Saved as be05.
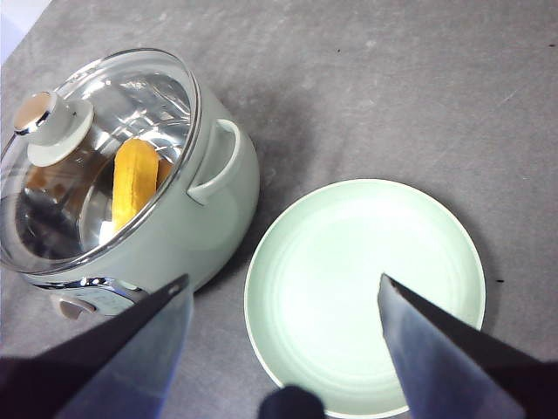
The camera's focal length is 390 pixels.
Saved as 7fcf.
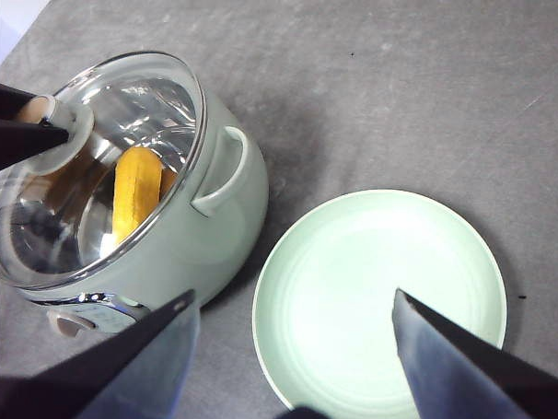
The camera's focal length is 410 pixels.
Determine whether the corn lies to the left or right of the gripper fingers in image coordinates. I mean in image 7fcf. left
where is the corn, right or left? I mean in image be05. left
